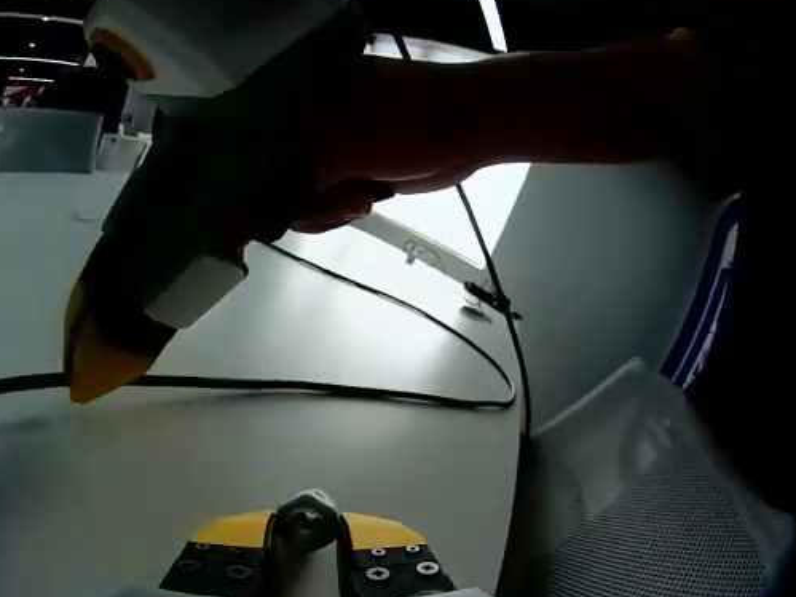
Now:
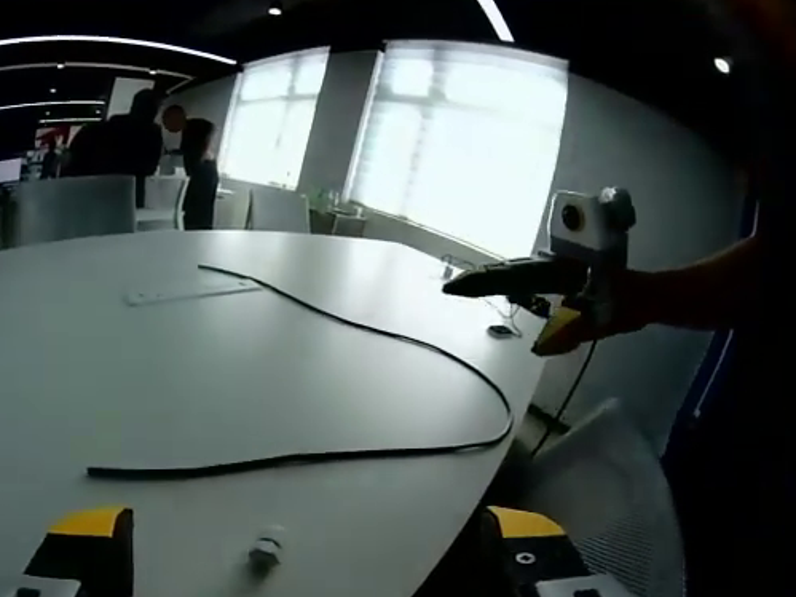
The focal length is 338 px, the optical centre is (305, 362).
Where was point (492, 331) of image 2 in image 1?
[465, 310]
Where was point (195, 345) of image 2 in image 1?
hidden
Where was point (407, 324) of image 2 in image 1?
[386, 286]
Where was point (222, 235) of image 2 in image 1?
hidden
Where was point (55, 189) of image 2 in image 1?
[18, 118]
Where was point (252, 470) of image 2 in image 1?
[235, 401]
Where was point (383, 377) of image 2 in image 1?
[377, 324]
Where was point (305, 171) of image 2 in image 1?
hidden
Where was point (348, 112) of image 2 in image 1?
hidden
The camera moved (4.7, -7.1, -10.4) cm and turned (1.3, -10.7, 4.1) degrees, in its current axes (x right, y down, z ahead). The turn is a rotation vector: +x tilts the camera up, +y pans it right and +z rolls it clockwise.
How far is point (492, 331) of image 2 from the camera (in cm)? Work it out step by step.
Match in image 1: (465, 310)
Lens distortion: too large to triangulate
Depth by eye ≈ 87.4 cm
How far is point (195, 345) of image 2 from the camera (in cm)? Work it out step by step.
Match in image 1: hidden, so can't triangulate
Depth by eye ≈ 46.5 cm
